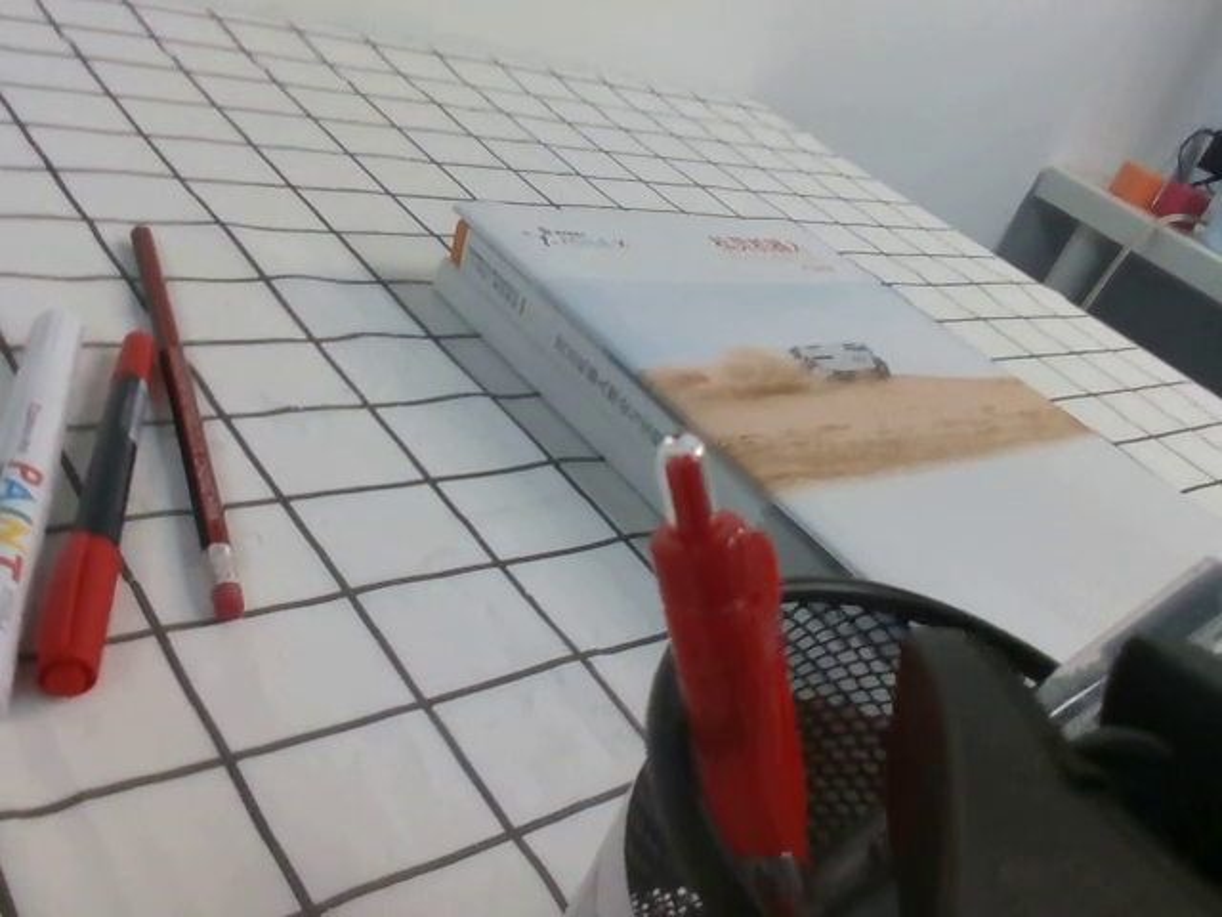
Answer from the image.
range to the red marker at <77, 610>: 24.3 cm.
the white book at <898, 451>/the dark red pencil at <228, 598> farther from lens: The white book.
